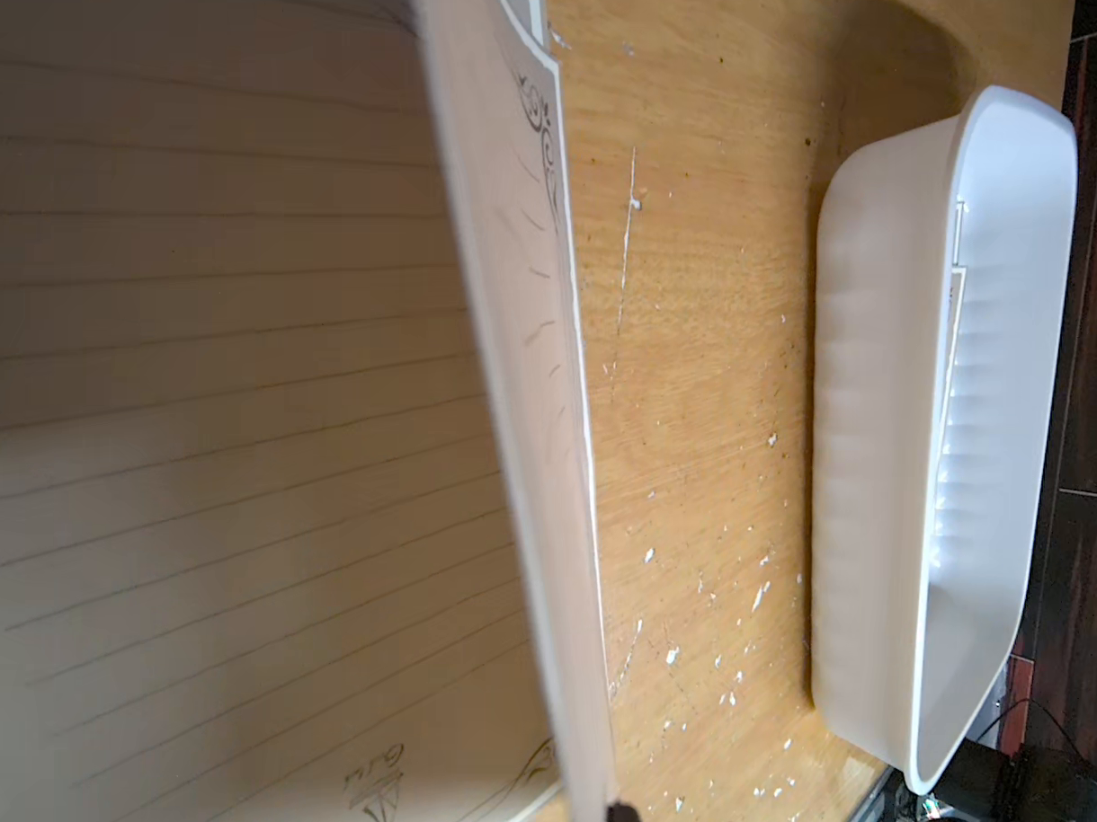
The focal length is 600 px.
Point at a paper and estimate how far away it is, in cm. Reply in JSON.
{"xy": [95, 340], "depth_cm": 12.1}
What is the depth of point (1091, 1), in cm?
59.9
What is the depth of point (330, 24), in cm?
14.2
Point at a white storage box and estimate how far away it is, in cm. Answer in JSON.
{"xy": [946, 216], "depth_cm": 24.9}
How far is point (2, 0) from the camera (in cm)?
10.6
